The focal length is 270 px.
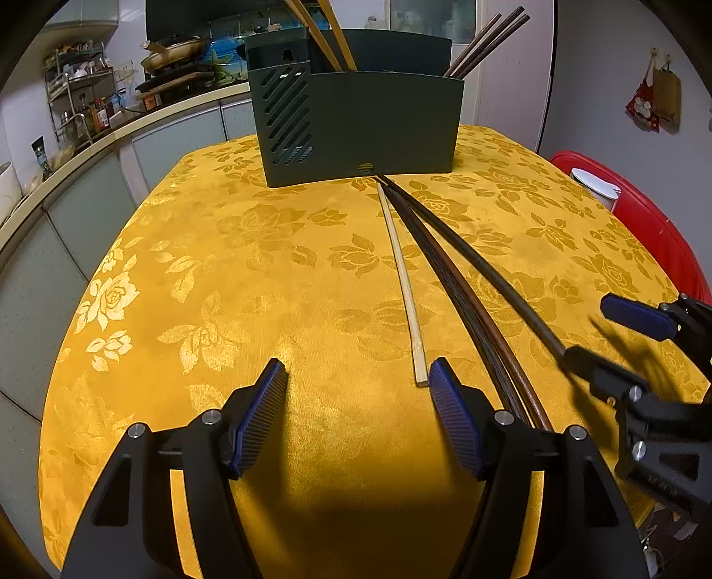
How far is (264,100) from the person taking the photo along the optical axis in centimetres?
18.8

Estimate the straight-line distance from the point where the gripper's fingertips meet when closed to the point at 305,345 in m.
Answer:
0.028

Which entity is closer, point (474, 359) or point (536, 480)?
point (536, 480)

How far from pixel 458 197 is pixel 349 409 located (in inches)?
8.49

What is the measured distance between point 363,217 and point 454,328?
0.117m

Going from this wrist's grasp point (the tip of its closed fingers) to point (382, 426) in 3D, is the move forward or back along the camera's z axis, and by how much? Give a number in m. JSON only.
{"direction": "back", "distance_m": 0.022}

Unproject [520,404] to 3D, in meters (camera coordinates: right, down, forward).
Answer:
(0.079, 0.051, 0.106)

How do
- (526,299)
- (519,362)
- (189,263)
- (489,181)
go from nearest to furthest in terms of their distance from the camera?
(519,362) → (526,299) → (189,263) → (489,181)

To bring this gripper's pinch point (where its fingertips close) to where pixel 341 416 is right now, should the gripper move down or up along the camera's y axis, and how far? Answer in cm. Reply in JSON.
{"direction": "down", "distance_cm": 1.8}

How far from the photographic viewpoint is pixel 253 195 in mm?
249

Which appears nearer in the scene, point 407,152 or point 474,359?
point 474,359

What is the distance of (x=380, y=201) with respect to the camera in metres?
0.229

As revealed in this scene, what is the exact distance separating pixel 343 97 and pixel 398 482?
0.909 ft

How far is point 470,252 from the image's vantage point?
0.176 meters

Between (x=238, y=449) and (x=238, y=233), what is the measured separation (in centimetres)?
18.4

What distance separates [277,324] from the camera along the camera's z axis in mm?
145

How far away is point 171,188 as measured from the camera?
29.4 centimetres

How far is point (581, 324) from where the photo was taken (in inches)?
5.39

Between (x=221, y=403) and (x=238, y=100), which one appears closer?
(x=221, y=403)

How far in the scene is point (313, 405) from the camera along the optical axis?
0.377ft

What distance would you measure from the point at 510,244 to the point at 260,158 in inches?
12.70

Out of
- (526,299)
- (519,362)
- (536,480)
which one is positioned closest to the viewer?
(536,480)

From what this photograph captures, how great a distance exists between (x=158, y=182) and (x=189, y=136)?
0.223 m

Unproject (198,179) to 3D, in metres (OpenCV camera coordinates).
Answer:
(-0.208, -0.155, 0.299)

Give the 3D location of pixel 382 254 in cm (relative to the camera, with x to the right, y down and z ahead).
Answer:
(1.8, -2.8, 18.1)

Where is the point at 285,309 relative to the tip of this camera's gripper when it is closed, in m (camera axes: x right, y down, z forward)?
(-0.039, -0.027, 0.022)

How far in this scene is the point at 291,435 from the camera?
0.345ft
